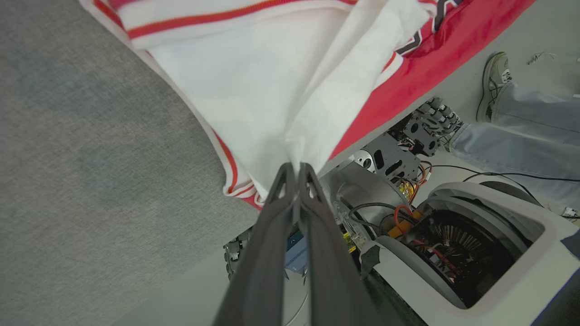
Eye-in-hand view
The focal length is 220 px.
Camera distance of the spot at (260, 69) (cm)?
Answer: 13.8
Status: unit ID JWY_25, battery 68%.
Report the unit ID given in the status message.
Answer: JWY_25
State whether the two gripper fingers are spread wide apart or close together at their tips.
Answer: Close together
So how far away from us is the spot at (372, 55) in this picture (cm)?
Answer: 12.8
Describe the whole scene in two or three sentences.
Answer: White fabric with red stripes along its edges lies on a grey surface, next to some bright red material, and the tips of a dark gripper meet at the fabric. Beyond the edge of the surface are machine parts with exposed wires and a white rounded housing. At the right, someone's leg in light blue trousers and a shoe can be seen on a pale floor.
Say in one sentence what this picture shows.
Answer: A dark gripper is at a piece of white fabric with red trim on a grey surface, with robotic equipment and wiring off to the right.
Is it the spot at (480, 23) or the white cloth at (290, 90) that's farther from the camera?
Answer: spot at (480, 23)
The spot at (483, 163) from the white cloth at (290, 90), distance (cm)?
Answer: 80.7
